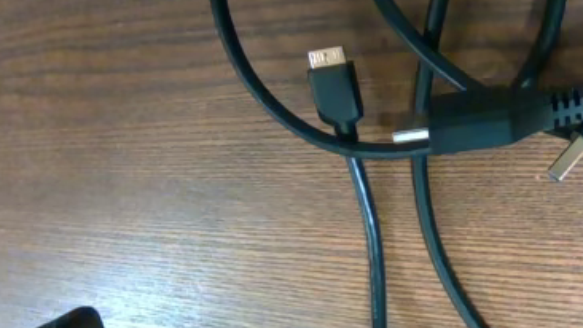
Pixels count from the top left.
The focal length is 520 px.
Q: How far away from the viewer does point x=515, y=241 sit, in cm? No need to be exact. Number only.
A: 16
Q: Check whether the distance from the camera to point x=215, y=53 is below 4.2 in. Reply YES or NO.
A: NO
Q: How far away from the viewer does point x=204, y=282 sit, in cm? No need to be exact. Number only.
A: 24
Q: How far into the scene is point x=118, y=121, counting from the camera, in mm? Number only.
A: 254
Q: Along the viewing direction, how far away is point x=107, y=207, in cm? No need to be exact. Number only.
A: 27
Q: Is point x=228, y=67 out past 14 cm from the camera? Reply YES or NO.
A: YES
